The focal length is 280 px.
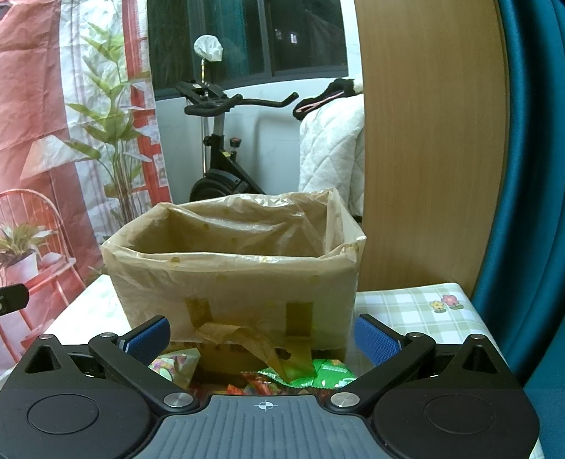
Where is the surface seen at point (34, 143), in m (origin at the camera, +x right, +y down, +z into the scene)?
(-0.806, -0.308, 0.632)

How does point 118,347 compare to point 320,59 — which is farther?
point 320,59

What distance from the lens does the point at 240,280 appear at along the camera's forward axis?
0.283 m

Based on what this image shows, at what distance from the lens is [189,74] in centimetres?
154.7

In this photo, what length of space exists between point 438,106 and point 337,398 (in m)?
0.580

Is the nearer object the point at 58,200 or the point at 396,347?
the point at 396,347

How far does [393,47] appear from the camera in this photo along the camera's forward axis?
460mm

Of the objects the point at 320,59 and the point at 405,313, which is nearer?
the point at 405,313

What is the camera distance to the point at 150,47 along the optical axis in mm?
1291

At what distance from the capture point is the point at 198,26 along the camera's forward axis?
1.435 m

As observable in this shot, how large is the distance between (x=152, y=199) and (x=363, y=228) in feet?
2.855

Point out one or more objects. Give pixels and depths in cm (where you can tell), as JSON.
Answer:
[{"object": "tan plastic bag", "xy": [234, 285], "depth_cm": 28.7}, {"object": "teal curtain", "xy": [533, 175]}, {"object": "wooden panel", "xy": [427, 138], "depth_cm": 50.5}]

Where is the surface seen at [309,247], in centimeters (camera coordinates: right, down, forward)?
(4.5, 3.0, 46.3)

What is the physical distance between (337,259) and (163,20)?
1.846 m

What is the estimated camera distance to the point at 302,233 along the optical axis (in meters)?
0.460

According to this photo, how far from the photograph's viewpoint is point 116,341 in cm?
8.0

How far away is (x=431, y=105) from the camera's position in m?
0.471

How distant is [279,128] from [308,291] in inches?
48.21
